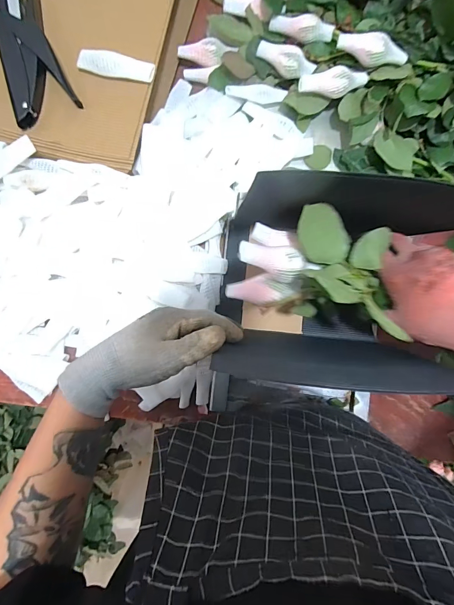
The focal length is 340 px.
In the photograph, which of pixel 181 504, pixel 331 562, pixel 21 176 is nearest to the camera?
pixel 331 562

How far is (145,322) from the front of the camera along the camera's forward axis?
288 millimetres

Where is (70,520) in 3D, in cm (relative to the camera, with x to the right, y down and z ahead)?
(-13.5, 18.7, 29.0)

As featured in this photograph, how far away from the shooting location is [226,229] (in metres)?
0.455

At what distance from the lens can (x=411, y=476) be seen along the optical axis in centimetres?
24.1

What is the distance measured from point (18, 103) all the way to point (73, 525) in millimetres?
438

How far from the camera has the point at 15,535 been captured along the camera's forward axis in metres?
0.264

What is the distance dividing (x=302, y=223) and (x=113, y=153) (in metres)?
0.248

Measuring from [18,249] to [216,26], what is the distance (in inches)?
15.48

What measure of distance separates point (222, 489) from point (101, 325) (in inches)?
11.35

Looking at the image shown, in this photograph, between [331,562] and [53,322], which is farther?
[53,322]

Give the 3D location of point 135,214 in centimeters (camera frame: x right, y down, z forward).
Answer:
(-11.2, -10.9, 41.0)

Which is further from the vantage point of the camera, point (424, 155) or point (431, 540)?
point (424, 155)

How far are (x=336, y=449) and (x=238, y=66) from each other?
46.0 centimetres

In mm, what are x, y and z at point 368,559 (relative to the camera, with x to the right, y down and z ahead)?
(70, 127, 170)

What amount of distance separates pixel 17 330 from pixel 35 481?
22.4 cm

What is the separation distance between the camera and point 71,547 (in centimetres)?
29.4

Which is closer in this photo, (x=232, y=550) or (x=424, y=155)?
(x=232, y=550)

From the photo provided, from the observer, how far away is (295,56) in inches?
17.06

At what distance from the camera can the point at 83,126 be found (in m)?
0.396

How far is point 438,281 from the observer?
0.966ft

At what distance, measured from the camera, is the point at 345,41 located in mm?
416

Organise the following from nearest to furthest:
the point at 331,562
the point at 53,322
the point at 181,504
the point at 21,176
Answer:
the point at 331,562, the point at 181,504, the point at 21,176, the point at 53,322
